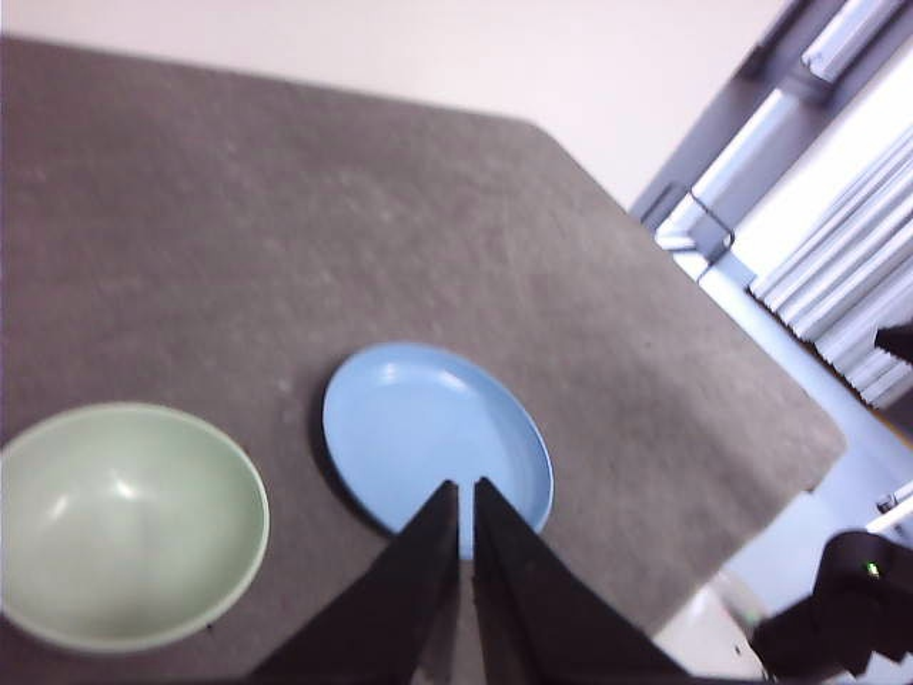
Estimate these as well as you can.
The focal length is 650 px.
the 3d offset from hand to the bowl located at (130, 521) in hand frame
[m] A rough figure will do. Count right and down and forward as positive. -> (-0.20, +0.16, +0.21)
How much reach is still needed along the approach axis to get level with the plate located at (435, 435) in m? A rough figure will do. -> 0.37
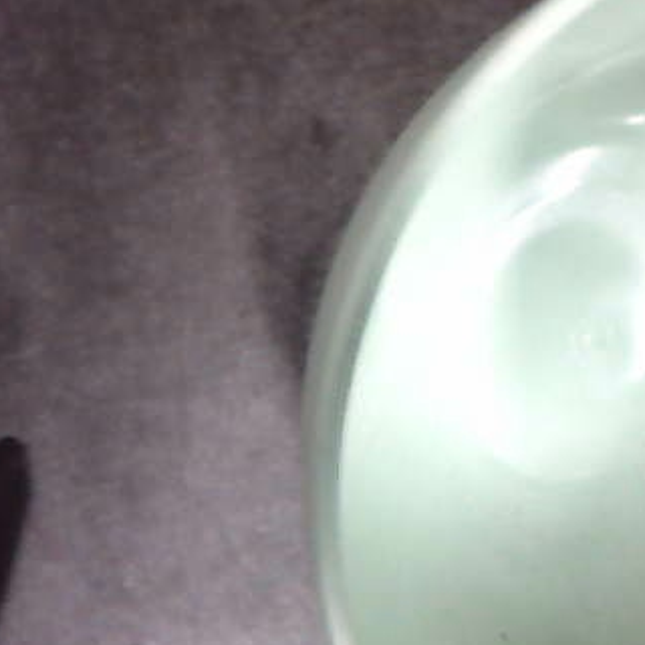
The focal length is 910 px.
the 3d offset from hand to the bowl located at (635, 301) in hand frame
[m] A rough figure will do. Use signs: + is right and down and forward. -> (+0.05, +0.00, +0.05)
